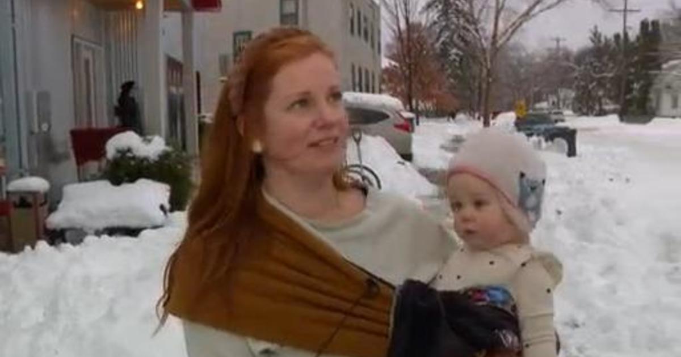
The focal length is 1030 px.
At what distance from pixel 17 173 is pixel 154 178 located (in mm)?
1586

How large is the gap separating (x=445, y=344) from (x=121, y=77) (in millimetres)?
16740

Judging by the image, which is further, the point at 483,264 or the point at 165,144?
the point at 165,144

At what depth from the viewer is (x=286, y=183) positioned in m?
2.04

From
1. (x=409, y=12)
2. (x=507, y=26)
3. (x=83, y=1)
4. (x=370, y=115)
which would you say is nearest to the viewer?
(x=83, y=1)

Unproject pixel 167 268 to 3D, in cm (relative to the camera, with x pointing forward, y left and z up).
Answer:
(206, 35, -18)

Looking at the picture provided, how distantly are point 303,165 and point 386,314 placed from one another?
1.08 feet

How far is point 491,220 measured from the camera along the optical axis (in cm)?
214

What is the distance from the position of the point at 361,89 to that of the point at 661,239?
3970 cm

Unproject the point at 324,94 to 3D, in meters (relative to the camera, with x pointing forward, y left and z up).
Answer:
(2.01, 0.03, 0.16)

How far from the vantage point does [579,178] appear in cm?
1956

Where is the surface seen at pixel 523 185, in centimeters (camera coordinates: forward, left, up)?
(222, -39, -1)

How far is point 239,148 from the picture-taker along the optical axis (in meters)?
2.02

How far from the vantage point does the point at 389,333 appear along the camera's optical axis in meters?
1.89

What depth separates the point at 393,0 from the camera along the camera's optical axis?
50.6 m

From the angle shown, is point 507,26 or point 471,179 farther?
point 507,26

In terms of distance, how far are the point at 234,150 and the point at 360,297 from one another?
38 cm

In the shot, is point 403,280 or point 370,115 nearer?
point 403,280

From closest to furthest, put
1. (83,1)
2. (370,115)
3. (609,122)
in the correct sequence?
1. (83,1)
2. (370,115)
3. (609,122)

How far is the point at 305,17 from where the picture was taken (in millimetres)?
29672

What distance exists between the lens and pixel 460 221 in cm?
214

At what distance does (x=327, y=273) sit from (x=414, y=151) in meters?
26.8

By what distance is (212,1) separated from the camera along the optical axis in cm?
1992
